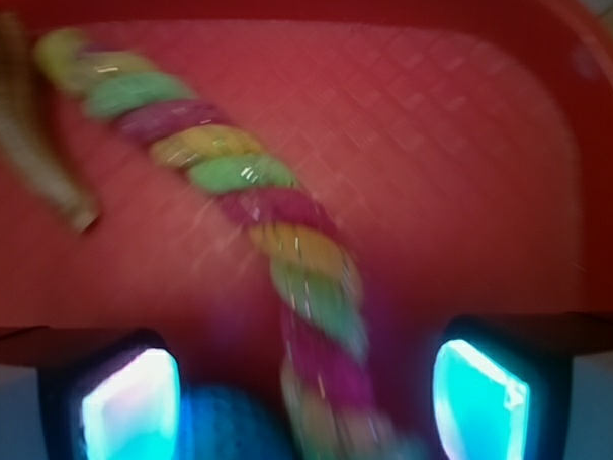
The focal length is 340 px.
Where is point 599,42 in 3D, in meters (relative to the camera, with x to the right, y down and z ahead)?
(0.078, -0.050, 0.080)

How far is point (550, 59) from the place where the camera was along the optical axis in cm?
8.8

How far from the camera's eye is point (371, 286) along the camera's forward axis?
0.09 m

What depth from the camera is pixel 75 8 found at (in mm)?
83

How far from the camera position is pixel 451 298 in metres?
0.09

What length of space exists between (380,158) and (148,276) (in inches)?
2.72

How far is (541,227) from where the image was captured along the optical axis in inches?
3.56

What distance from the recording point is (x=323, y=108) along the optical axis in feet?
0.29

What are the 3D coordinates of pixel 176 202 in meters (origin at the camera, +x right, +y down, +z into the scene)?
(-0.034, -0.007, 0.087)

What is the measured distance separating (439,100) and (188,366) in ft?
0.32

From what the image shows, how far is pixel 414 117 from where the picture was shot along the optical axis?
90 millimetres

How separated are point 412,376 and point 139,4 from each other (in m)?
0.12

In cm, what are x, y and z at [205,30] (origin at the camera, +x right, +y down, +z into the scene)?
(-2.8, -5.5, 8.9)

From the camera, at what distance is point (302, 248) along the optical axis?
0.08 metres

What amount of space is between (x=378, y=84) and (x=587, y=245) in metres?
0.07

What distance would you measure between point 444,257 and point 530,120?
47 mm

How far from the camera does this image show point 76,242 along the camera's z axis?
0.09m

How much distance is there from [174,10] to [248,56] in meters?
0.03
